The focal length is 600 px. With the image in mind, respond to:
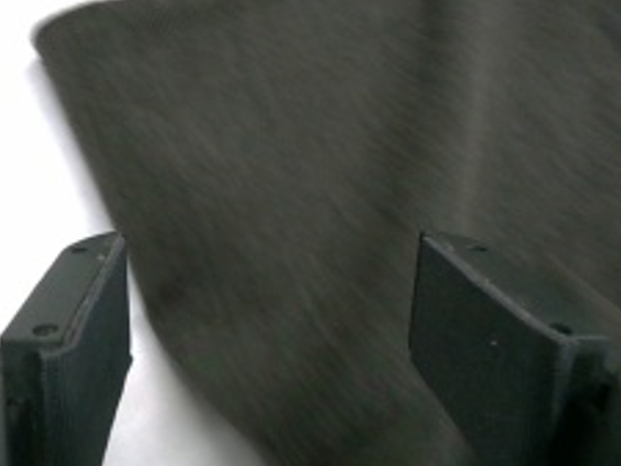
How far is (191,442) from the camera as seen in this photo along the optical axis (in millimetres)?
149

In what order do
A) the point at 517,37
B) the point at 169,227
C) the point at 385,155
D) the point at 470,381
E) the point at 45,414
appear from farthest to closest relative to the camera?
the point at 517,37 > the point at 385,155 > the point at 169,227 > the point at 470,381 > the point at 45,414

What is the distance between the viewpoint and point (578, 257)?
0.227m

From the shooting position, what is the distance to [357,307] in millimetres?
179

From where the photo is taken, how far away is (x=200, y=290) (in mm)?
163

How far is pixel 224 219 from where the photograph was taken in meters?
0.172

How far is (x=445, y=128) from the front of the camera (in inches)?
8.43

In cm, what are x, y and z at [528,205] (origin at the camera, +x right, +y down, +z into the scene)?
(7.6, -1.0, 22.6)

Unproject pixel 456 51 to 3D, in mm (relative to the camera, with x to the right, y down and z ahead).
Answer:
(53, -67, 230)

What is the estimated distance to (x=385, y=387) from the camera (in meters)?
0.172

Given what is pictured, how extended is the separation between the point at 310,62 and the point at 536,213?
0.318ft

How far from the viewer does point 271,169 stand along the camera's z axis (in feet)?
0.610

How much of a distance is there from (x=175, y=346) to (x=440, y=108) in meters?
0.125

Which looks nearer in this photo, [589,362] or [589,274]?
[589,362]

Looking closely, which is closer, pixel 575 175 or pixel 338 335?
pixel 338 335

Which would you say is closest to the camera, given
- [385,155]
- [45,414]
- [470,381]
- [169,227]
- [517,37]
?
[45,414]

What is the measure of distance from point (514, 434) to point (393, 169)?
0.130 m

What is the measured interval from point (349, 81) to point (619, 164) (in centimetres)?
11.2

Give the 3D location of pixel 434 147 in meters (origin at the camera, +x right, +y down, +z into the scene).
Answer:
(0.041, -0.029, 0.210)

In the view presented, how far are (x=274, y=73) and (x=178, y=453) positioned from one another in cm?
12.3

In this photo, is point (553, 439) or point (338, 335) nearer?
point (553, 439)

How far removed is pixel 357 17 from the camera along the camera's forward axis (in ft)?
0.728

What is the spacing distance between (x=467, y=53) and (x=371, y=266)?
0.098 metres
